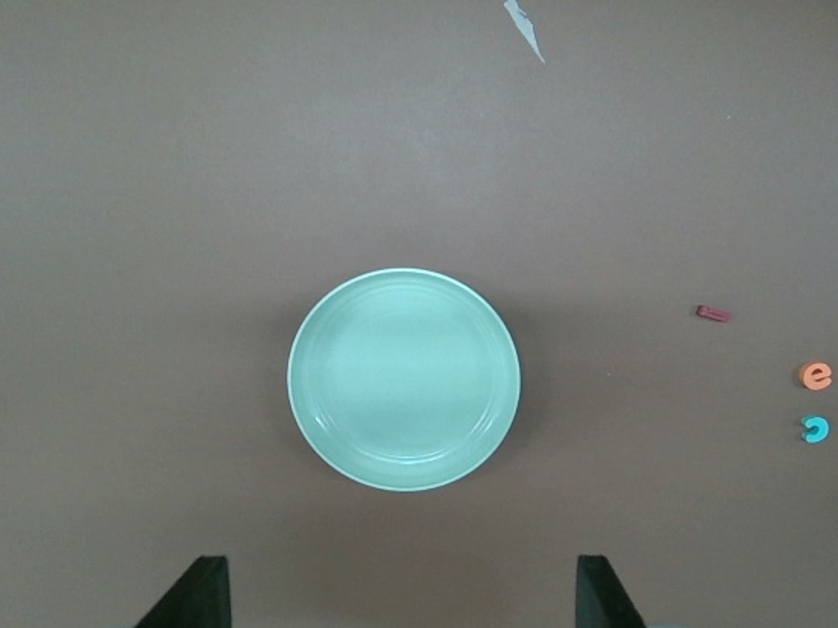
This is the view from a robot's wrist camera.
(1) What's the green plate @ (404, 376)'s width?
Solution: 19.6 cm
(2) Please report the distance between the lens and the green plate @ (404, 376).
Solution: 51.6 cm
